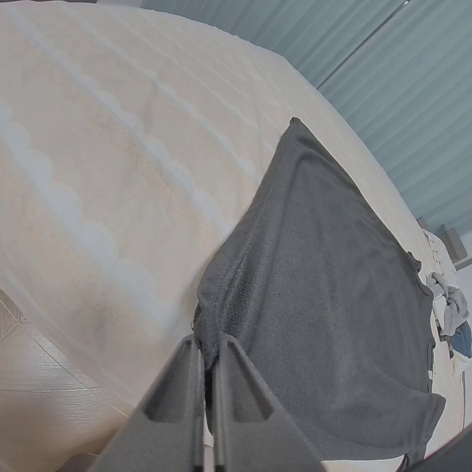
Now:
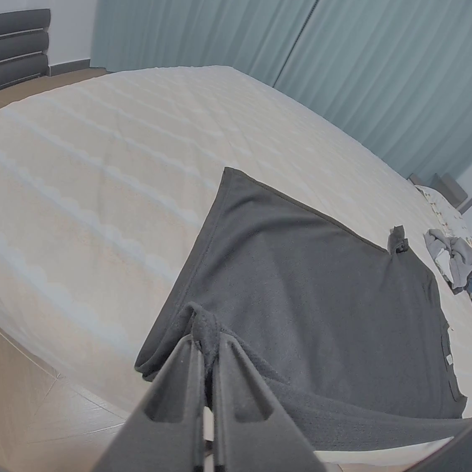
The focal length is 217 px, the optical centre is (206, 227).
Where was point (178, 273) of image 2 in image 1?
[231, 223]
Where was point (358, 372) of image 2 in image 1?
[376, 389]
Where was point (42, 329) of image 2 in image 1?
[21, 248]
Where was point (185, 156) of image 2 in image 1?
[243, 107]
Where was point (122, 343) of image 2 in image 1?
[143, 297]
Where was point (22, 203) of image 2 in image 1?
[48, 81]
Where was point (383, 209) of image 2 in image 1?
[400, 237]
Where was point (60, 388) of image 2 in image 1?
[21, 334]
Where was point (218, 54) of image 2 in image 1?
[270, 41]
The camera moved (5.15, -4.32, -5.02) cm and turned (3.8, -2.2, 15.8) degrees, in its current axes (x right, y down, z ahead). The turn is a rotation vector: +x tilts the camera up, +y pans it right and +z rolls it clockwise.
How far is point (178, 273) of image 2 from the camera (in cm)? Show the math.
Match in image 1: (231, 223)
Lens distortion: small
Without the rotation = (231, 223) rotated by (-3.8, 2.2, -15.8) degrees = (239, 229)
Shift in x = 239 − 178 = 61 px
Pixels from centre = 239 − 206 = 33 px
Depth = (focal length × move right − pixels from centre × move ahead) / shift = (217 × 5.15 − 33 × (-5.02)) / 61 = (1117.55 − (-165.66)) / 61 = 1283.21 / 61 = 21.0 cm
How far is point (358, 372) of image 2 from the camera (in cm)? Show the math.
Match in image 1: (376, 389)
Lens distortion: too large to triangulate
Depth by eye ≈ 19.0 cm
